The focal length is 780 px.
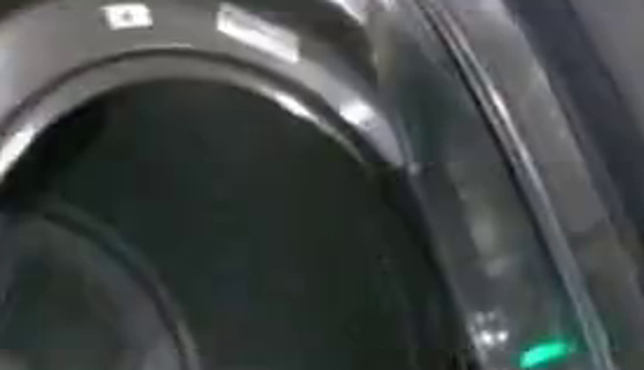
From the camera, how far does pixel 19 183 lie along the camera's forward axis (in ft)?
1.629

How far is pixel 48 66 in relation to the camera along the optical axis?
1.628ft

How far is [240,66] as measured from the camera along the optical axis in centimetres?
60.6

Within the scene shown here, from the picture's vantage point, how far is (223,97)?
1.963ft

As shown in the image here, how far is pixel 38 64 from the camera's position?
0.492 meters

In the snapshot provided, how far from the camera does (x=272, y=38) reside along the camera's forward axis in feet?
2.081

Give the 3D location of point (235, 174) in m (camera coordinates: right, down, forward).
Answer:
(-0.070, -0.008, 0.618)

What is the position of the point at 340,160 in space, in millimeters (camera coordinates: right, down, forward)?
(12, -19, 651)

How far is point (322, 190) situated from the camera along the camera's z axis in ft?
2.137

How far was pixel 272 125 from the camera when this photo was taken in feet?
2.046

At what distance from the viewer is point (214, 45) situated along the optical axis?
59.4 cm

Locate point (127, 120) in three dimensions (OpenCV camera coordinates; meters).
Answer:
(-0.142, -0.047, 0.555)

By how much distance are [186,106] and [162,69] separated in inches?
1.37
